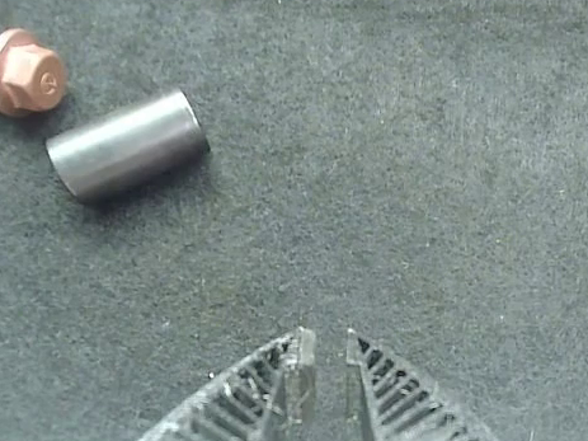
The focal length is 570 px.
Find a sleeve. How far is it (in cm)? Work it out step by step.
Pixel: (128, 148)
Edge pixels: (59, 177), (197, 118)
Size in pixels = sqrt((197 - 59)^2 + (177 - 118)^2) = 150 px
Real size ≈ 3.6 cm
Distance from the camera = focal length * real size / size in pixels = 570 * 3.6 / 150 = 13.7 cm
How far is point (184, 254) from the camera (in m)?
0.152
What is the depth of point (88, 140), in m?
0.141
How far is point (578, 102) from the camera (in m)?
0.171
